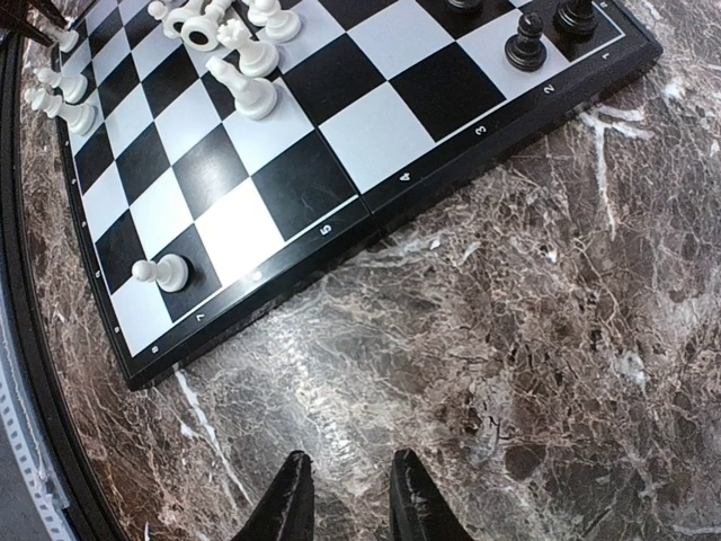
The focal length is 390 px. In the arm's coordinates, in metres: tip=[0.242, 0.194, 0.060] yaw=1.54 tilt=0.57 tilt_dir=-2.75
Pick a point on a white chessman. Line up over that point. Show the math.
White chessman: at (259, 55)
Going straight down, the gripper lands at: (385, 414)
Error right in the picture ~ -0.045 m
Error up in the picture ~ 0.143 m
Picture right, in the arm's axes = (cos(yaw), sin(yaw)) = (cos(1.54), sin(1.54)) = (0.031, 1.000)
Picture up, in the arm's axes = (-sin(yaw), cos(yaw)) = (-1.000, 0.031)
Move = error right * picture right + error up * picture up = -0.045 * (0.031, 1.000) + 0.143 * (-1.000, 0.031) = (-0.144, -0.041) m
New position = tip + move = (0.242, 0.194) + (-0.144, -0.041) = (0.098, 0.153) m
Distance to move = sqrt((-0.144)**2 + (-0.041)**2) = 0.150 m
Lined up to begin with (within 0.02 m)? 0.150 >= 0.02, so no
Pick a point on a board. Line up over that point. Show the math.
Board: at (403, 100)
Going straight down, the gripper lands at: (385, 414)
Error right in the picture ~ 0.010 m
Error up in the picture ~ 0.115 m
Picture right, in the arm's axes = (cos(yaw), sin(yaw)) = (cos(1.54), sin(1.54)) = (0.031, 1.000)
Picture up, in the arm's axes = (-sin(yaw), cos(yaw)) = (-1.000, 0.031)
Move = error right * picture right + error up * picture up = 0.010 * (0.031, 1.000) + 0.115 * (-1.000, 0.031) = (-0.115, 0.014) m
New position = tip + move = (0.242, 0.194) + (-0.115, 0.014) = (0.127, 0.208) m
Distance to move = sqrt((-0.115)**2 + 0.014**2) = 0.116 m
Lined up to begin with (within 0.02 m)? 0.116 >= 0.02, so no
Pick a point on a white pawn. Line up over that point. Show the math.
White pawn: at (171, 273)
Going straight down, the gripper lands at: (385, 414)
Error right in the picture ~ -0.085 m
Error up in the picture ~ 0.054 m
Picture right, in the arm's axes = (cos(yaw), sin(yaw)) = (cos(1.54), sin(1.54)) = (0.031, 1.000)
Picture up, in the arm's axes = (-sin(yaw), cos(yaw)) = (-1.000, 0.031)
Move = error right * picture right + error up * picture up = -0.085 * (0.031, 1.000) + 0.054 * (-1.000, 0.031) = (-0.057, -0.083) m
New position = tip + move = (0.242, 0.194) + (-0.057, -0.083) = (0.185, 0.111) m
Distance to move = sqrt((-0.057)**2 + (-0.083)**2) = 0.101 m
Lined up to begin with (within 0.02 m)? 0.101 >= 0.02, so no
